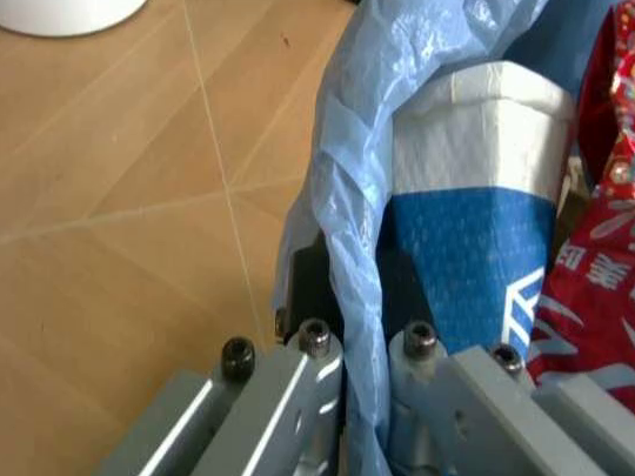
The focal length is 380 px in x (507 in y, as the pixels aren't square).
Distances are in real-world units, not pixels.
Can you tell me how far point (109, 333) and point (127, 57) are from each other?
41.3cm

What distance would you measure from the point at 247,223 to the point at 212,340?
150mm

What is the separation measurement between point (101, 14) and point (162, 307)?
0.450m

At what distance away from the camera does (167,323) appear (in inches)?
19.58

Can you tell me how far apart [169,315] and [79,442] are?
0.472 ft

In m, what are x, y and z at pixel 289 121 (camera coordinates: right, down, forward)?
(-0.051, -0.160, 0.702)

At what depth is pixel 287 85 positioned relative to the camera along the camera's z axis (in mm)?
745

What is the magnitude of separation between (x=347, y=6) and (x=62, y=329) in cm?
77.4

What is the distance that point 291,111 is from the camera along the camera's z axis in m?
0.715

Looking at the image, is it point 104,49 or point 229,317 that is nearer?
point 229,317

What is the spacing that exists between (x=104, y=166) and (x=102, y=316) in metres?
0.193

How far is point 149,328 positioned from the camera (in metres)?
0.491

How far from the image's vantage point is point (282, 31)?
2.696 feet

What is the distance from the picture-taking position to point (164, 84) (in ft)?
2.244

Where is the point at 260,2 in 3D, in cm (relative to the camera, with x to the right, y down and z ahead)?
(-12.8, -39.6, 85.5)

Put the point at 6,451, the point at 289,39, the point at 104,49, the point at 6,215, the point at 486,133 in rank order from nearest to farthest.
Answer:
the point at 486,133 < the point at 6,451 < the point at 6,215 < the point at 104,49 < the point at 289,39

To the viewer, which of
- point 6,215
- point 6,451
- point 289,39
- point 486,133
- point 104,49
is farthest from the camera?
point 289,39

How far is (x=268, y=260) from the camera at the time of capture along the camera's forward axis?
56.6cm

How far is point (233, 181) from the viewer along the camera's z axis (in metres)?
0.618

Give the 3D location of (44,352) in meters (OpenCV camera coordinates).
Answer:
(-0.328, 0.103, 0.452)

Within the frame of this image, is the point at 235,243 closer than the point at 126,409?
No

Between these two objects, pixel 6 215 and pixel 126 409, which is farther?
pixel 6 215

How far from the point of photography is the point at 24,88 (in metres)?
0.614
